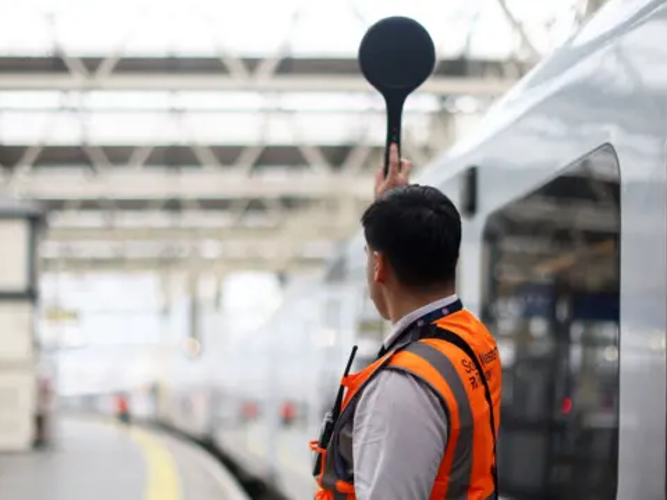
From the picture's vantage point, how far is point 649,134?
3152 millimetres

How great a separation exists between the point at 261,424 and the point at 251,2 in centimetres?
489

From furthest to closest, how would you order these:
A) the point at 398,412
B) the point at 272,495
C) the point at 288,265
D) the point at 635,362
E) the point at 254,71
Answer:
1. the point at 288,265
2. the point at 254,71
3. the point at 272,495
4. the point at 635,362
5. the point at 398,412

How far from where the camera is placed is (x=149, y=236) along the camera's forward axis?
3301cm

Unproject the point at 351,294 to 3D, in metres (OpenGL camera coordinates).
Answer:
(0.12, -0.30, -8.91)

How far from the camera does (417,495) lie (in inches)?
83.7

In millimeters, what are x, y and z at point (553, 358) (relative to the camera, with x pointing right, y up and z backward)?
(664, -328, -4051)

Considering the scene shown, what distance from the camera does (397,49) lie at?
3064mm

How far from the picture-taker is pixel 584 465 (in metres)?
3.59

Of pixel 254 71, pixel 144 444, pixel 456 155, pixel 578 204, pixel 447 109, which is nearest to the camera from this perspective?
pixel 578 204

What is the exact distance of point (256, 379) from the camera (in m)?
16.1

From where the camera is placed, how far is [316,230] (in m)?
28.5

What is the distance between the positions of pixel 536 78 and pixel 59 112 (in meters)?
15.4

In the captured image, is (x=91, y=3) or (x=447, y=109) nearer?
(x=91, y=3)

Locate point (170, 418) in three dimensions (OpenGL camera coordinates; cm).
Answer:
(-469, -485, -3854)

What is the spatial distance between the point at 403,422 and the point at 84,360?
51.3 m

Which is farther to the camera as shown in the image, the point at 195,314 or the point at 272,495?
the point at 195,314

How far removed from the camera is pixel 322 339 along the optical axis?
413 inches

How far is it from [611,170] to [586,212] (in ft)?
0.94

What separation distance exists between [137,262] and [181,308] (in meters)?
3.20

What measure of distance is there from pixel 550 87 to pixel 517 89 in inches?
23.8

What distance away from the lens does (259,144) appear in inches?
844

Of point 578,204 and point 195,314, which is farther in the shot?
point 195,314
